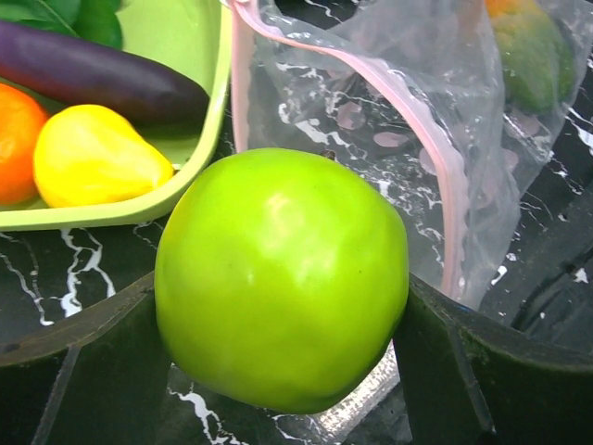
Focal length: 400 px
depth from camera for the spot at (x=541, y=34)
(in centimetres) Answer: 29.5 centimetres
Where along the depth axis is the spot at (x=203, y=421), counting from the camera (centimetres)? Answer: 25.4 centimetres
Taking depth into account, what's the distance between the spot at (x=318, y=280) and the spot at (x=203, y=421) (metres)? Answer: 0.208 metres
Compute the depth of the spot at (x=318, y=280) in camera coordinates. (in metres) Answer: 0.093 metres
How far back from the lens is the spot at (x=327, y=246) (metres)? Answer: 0.095 metres
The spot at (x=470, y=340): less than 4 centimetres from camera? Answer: no
